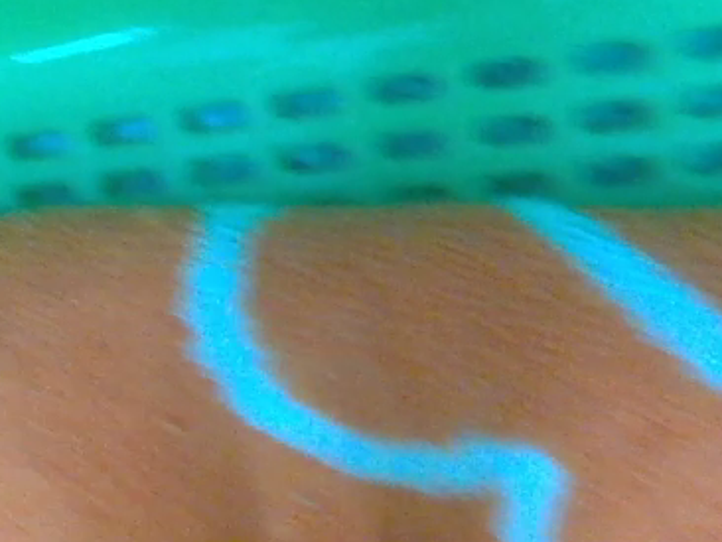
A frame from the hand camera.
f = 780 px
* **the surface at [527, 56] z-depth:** 0.091 metres.
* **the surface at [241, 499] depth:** 0.093 metres.
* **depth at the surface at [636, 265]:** 0.086 metres.
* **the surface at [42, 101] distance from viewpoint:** 0.095 metres.
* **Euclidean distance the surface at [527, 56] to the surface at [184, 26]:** 0.040 metres.
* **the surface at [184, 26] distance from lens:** 0.092 metres.
